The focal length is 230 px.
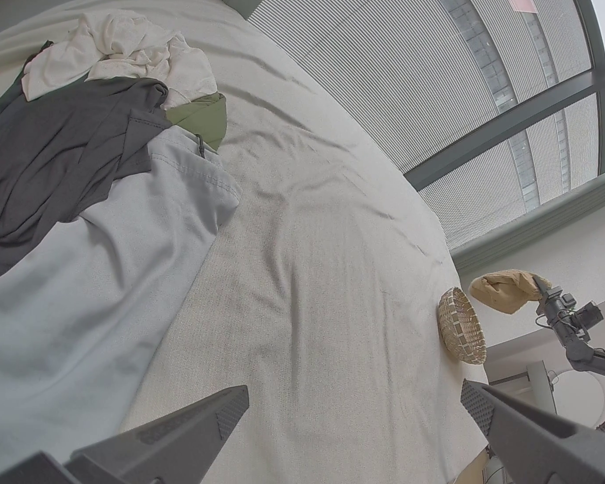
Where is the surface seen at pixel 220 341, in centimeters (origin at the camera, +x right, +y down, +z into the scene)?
(-8.6, 9.7, 21.4)

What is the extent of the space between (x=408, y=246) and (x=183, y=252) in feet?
2.19

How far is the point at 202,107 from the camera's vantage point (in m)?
0.32

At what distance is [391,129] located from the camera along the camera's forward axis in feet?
4.06

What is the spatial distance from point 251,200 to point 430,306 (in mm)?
587

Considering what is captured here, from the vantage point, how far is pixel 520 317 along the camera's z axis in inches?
49.34

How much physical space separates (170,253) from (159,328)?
75 millimetres

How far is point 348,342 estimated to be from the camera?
1.069 feet

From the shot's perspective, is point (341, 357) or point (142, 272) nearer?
point (142, 272)

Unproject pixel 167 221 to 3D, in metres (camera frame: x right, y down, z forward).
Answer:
(-0.136, -0.023, 0.220)

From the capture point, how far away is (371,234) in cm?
55.4

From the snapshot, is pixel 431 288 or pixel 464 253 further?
pixel 464 253

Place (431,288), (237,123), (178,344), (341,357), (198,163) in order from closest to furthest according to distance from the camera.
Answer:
(178,344) < (198,163) < (341,357) < (237,123) < (431,288)

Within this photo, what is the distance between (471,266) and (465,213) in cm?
57.4

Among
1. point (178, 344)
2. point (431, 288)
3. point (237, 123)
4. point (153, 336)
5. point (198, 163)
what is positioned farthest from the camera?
point (431, 288)

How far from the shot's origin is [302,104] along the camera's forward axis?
0.66 m

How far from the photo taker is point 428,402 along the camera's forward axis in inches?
14.38

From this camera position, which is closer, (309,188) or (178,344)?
(178,344)

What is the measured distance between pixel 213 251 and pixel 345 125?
32.95 inches

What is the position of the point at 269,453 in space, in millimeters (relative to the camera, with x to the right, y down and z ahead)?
(-44, 208, 173)

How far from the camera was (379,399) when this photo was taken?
299mm

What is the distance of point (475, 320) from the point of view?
0.65 meters

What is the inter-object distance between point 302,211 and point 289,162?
12.3cm
